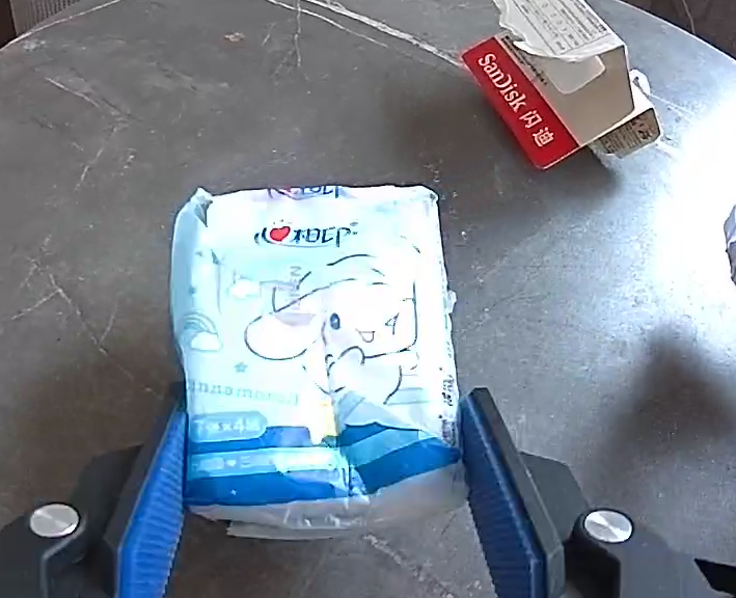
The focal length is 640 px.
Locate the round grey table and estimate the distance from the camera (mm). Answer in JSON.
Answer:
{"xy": [44, 195], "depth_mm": 184}

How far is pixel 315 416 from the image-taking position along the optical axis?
11.2 cm

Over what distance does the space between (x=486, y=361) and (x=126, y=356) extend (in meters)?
0.096

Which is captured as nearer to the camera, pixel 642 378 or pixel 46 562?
pixel 46 562

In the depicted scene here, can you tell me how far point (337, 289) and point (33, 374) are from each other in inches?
3.38

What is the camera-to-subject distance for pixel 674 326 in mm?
193

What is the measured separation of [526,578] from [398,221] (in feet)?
0.258

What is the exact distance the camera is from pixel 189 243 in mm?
127

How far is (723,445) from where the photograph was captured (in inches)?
6.57

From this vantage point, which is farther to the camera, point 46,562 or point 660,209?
point 660,209

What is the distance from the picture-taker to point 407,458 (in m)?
0.111

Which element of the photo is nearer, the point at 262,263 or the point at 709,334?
the point at 262,263

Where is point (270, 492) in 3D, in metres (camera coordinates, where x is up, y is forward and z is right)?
(-0.033, 0.105, -0.016)

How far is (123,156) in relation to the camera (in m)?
0.201

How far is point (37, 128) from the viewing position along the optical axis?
20.3 cm

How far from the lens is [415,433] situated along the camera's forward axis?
0.113m

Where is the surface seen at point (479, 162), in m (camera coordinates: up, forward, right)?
(0.049, 0.228, 0.041)

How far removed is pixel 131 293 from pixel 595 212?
161mm
